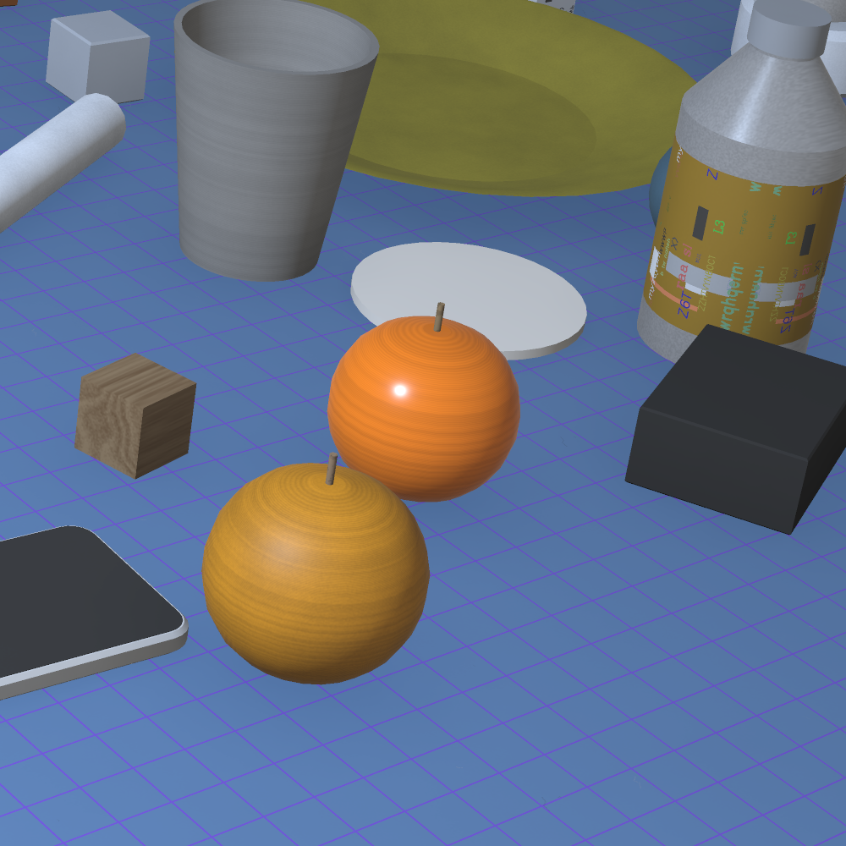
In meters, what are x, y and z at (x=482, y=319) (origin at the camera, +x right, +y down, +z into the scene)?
(0.023, -0.041, 1.146)

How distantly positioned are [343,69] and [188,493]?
19.9 cm

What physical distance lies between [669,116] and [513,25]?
113 millimetres

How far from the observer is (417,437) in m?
0.985

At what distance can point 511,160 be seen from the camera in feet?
4.229

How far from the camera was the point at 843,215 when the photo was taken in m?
1.300

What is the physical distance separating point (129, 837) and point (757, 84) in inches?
16.58

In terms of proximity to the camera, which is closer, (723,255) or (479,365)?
(479,365)

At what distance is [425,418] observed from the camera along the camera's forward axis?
98.3 centimetres

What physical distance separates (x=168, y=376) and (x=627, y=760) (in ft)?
0.740

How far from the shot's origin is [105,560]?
94.2 cm

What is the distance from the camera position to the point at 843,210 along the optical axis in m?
1.305

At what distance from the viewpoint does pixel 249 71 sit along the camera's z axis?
3.611 ft

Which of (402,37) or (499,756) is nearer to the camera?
(499,756)

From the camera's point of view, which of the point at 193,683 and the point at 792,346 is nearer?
the point at 193,683

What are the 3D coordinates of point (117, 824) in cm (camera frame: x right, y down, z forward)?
(-8.8, 11.5, 83.5)

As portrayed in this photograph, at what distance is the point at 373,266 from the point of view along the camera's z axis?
1.173 metres
